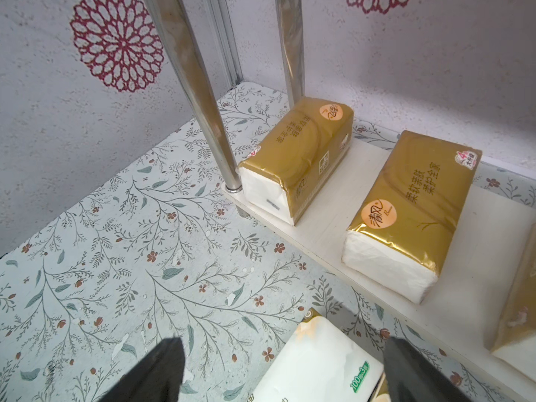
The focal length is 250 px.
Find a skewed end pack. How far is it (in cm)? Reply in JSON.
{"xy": [284, 172], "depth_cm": 28.3}
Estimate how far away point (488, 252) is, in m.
0.278
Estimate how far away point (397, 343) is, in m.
0.089
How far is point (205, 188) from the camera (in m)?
0.483
